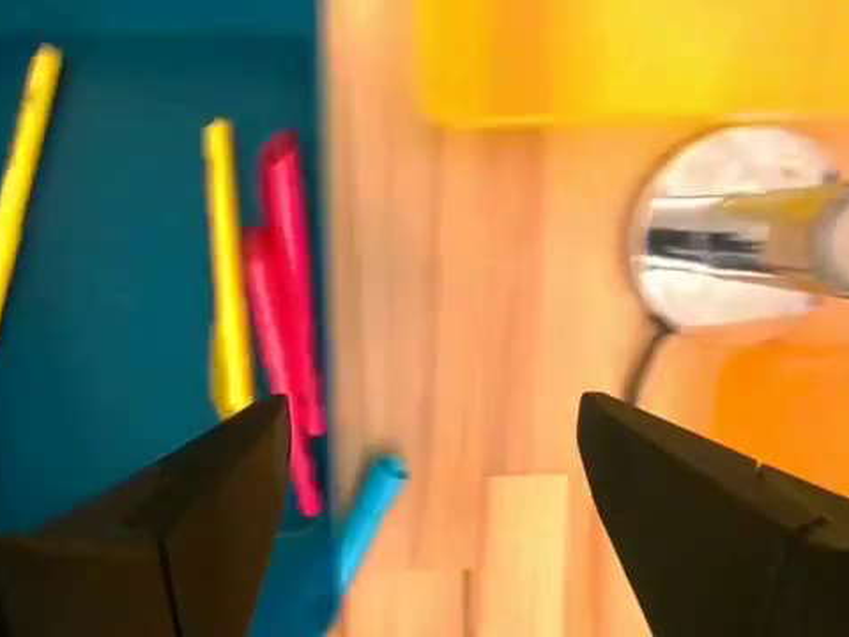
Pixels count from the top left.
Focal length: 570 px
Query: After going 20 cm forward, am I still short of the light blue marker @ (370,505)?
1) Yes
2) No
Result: 2
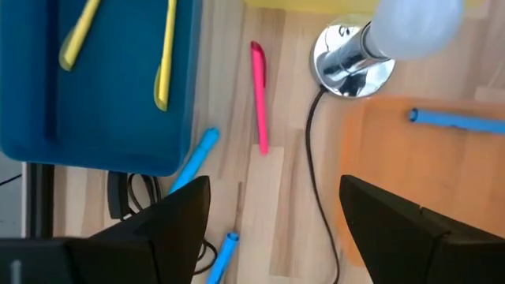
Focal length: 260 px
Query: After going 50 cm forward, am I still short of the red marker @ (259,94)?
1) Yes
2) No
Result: 2
